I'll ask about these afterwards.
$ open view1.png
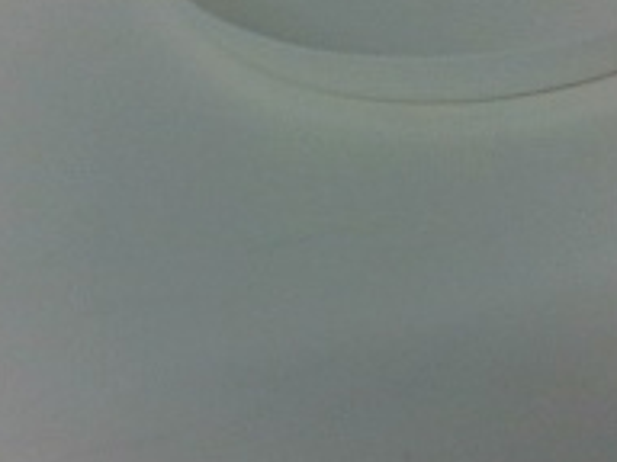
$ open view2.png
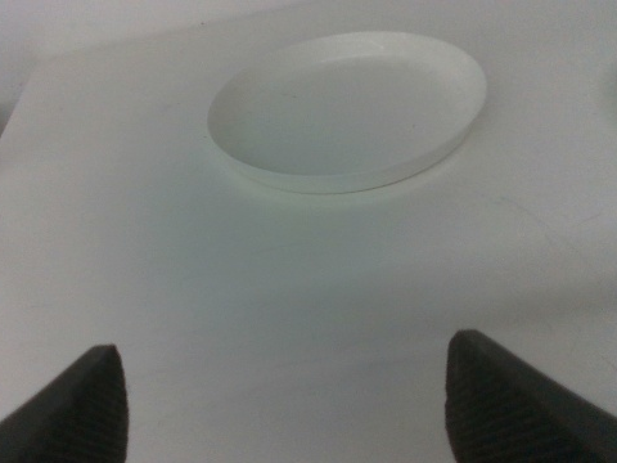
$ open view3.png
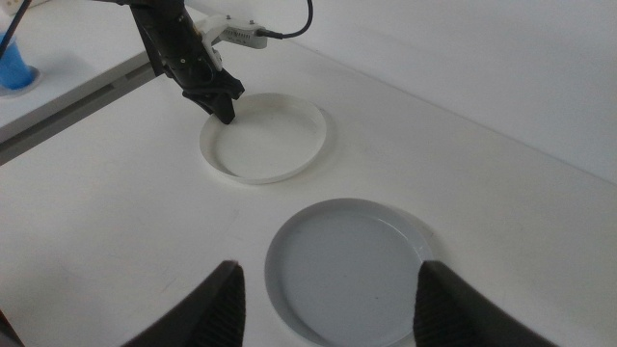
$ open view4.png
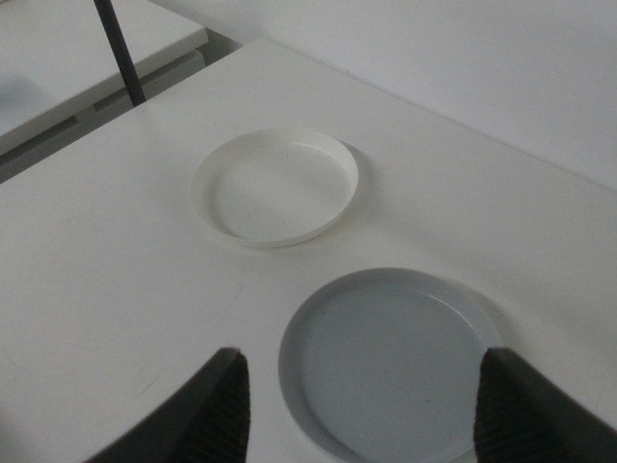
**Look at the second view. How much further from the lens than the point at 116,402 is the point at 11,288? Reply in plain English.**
The distance from the camera to the point at 11,288 exceeds that to the point at 116,402 by 21.7 cm.

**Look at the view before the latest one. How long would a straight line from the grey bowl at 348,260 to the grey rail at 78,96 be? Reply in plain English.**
The grey rail at 78,96 lies at a distance from the grey bowl at 348,260 of about 60.2 cm.

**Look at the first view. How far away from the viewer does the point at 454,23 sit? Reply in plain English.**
The point at 454,23 sits 36.8 cm from the camera.

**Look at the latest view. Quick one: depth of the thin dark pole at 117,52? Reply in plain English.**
From where the picture was taken, the thin dark pole at 117,52 is about 74.6 cm away.

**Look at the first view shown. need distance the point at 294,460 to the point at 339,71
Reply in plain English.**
Going straight from the point at 294,460 to the point at 339,71 covers 10.3 cm.

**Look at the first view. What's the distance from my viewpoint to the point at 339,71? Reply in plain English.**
The image puts the point at 339,71 at a depth of 34.1 cm.

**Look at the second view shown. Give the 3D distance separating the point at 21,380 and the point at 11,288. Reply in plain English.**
A string stretched from the point at 21,380 to the point at 11,288 would measure 7.2 cm.

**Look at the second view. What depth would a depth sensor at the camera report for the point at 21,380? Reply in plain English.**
Along the camera's viewing axis, the point at 21,380 is 27.6 cm out.

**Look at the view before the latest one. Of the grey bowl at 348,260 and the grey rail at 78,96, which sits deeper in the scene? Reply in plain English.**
When the grey bowl at 348,260 and the grey rail at 78,96 are compared by camera distance, the farther is the grey rail.

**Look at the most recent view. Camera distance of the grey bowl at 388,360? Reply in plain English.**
The estimated depth of the grey bowl at 388,360 from the camera is 49.0 cm.

